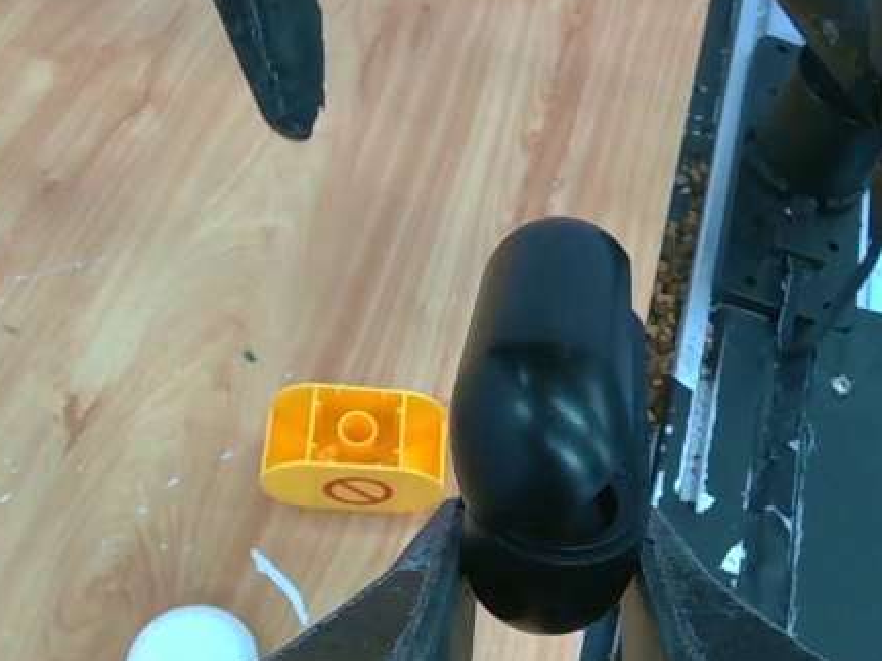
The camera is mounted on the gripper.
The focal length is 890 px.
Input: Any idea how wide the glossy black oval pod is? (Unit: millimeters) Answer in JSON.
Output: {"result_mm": 25}
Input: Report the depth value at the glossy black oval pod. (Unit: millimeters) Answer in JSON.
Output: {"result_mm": 107}
